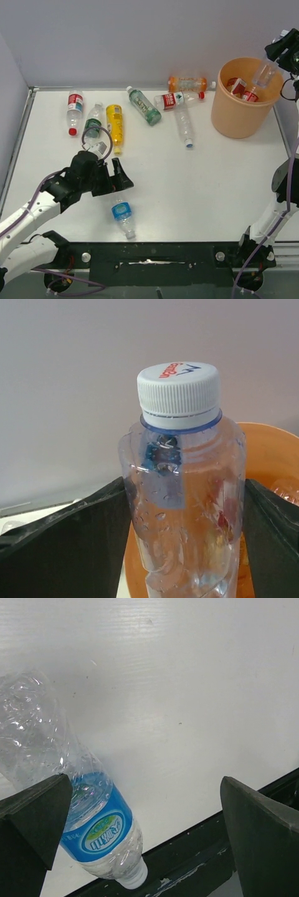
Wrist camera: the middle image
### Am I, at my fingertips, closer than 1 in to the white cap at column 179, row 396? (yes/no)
no

